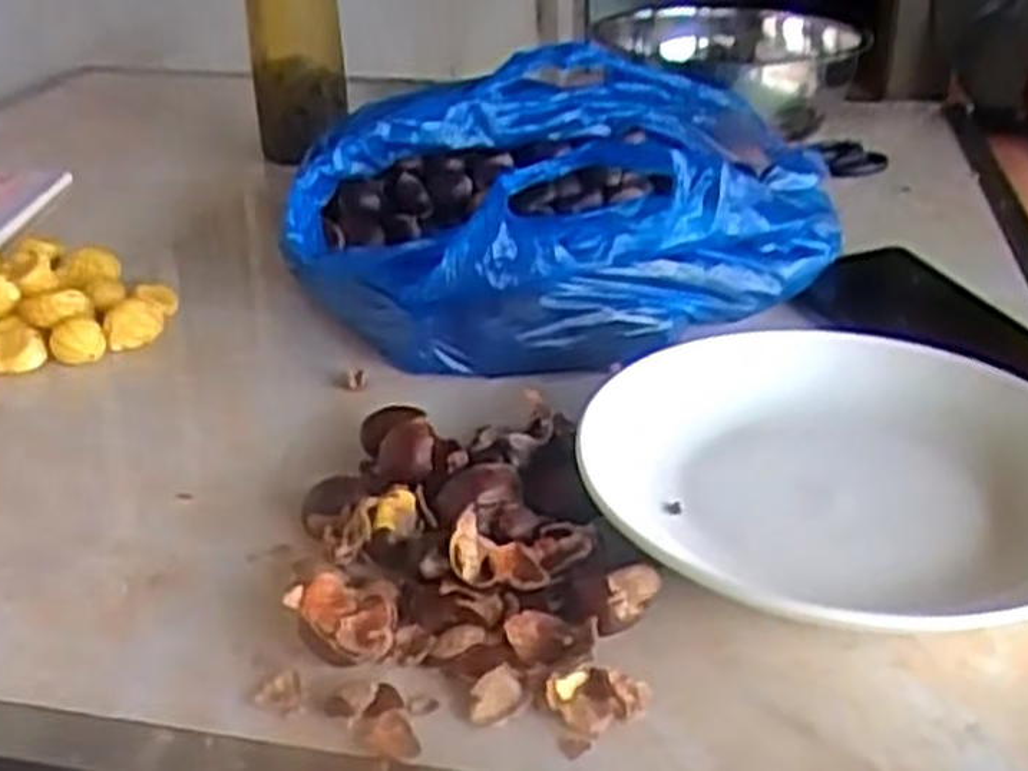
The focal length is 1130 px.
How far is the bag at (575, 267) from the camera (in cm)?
64.0
